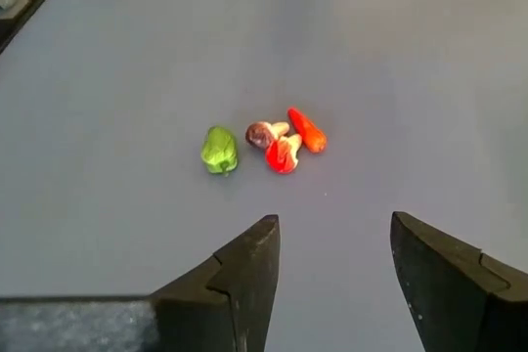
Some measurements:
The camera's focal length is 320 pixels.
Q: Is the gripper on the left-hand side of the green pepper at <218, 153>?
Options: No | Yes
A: No
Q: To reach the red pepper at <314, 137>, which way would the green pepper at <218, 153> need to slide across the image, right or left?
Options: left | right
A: right
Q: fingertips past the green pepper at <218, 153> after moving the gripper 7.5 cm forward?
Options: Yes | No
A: No
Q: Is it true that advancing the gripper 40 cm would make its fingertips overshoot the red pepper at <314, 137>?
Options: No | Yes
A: Yes
